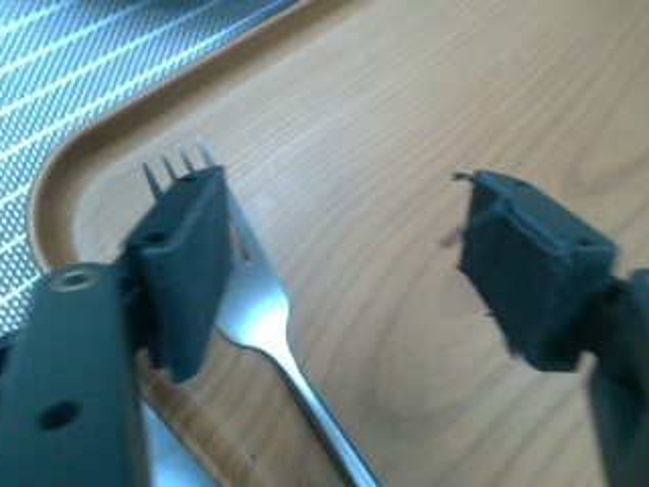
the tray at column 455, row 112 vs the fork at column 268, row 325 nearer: the fork
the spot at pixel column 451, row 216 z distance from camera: 6 inches
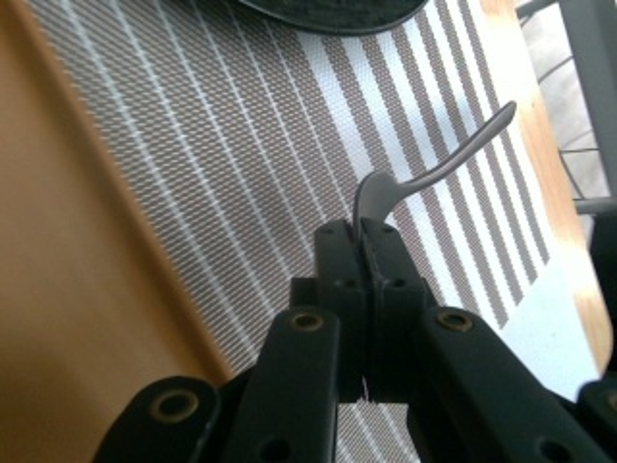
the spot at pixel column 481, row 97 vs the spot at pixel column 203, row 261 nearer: the spot at pixel column 203, row 261
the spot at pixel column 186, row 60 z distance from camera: 5 inches
